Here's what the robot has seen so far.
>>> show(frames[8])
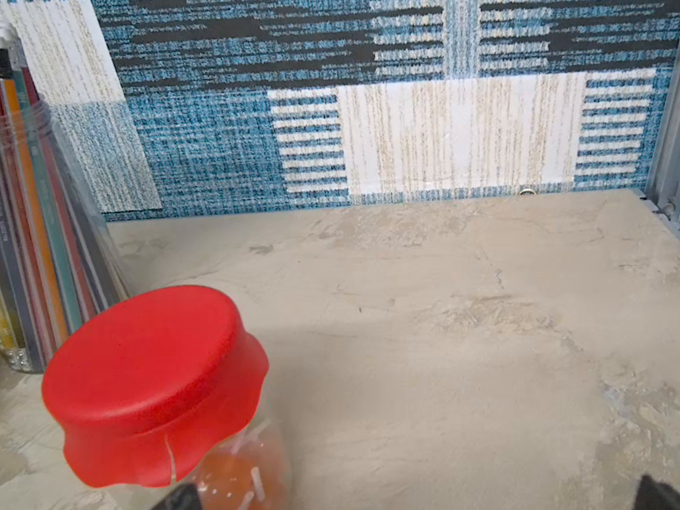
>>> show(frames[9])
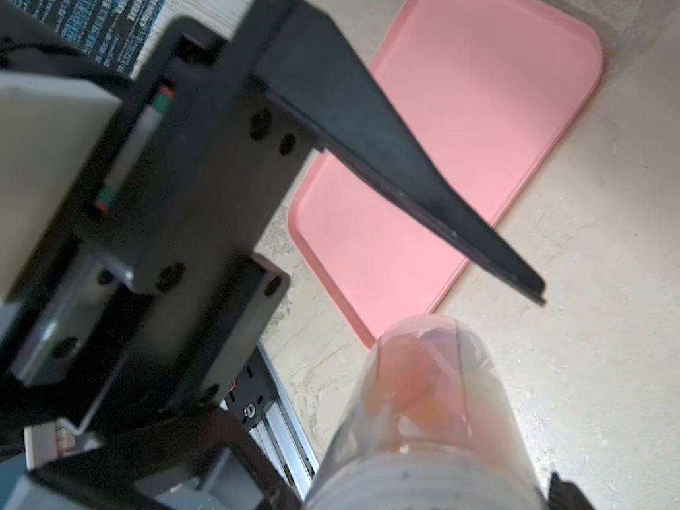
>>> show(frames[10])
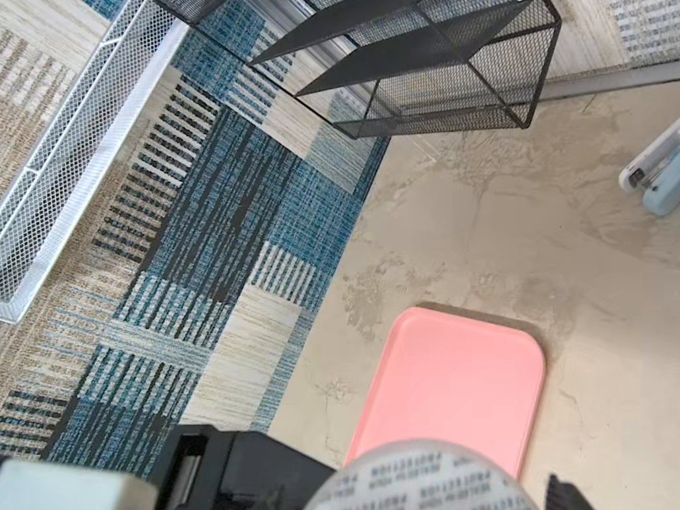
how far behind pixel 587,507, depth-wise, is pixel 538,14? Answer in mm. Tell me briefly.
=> Something like 378mm.
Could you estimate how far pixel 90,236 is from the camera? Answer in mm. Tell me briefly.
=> I'd say 642mm.
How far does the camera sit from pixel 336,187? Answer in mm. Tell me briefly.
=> I'd say 818mm.
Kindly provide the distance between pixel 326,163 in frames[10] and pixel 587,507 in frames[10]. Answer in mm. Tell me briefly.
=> Around 761mm.
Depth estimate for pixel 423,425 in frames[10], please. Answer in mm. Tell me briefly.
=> About 481mm.
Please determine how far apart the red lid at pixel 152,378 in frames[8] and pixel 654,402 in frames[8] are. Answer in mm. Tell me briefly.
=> About 257mm.
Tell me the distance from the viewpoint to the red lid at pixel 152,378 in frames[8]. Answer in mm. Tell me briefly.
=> About 166mm.
